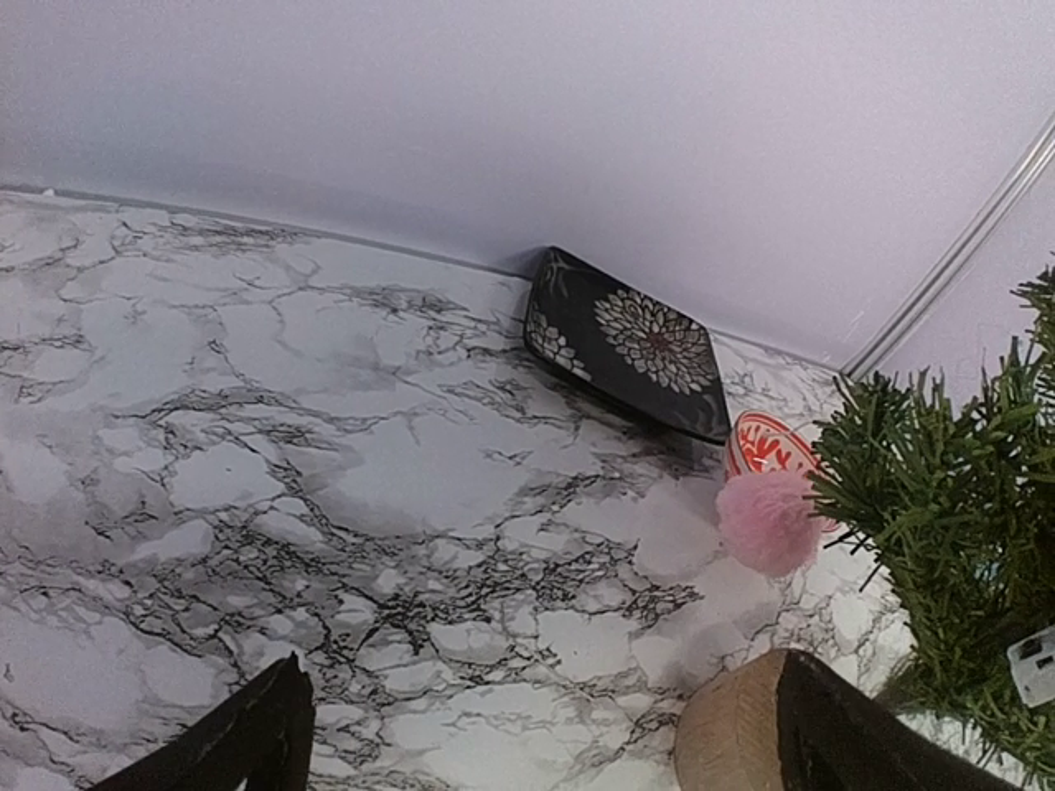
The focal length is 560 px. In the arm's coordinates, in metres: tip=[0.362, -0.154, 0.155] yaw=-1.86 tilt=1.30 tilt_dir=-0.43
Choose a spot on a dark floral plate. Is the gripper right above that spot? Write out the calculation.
Dark floral plate: at (628, 346)
Where the gripper would land: (376, 783)
Gap right in the picture ≈ 0.159 m
Gap up in the picture ≈ 0.373 m
Picture right, in the arm's axes = (cos(yaw), sin(yaw)) = (cos(-1.86), sin(-1.86)) = (-0.285, -0.958)
Picture up, in the arm's axes = (-sin(yaw), cos(yaw)) = (0.958, -0.285)
Move = gap right × picture right + gap up × picture up = 0.159 × (-0.285, -0.958) + 0.373 × (0.958, -0.285) = (0.312, -0.259) m
New position = tip + move = (0.362, -0.154) + (0.312, -0.259) = (0.674, -0.413) m
Length of the move = √(0.312² + (-0.259)²) = 0.405 m
Lined up (within 0.02 m)? 0.405 ≥ 0.02, so no
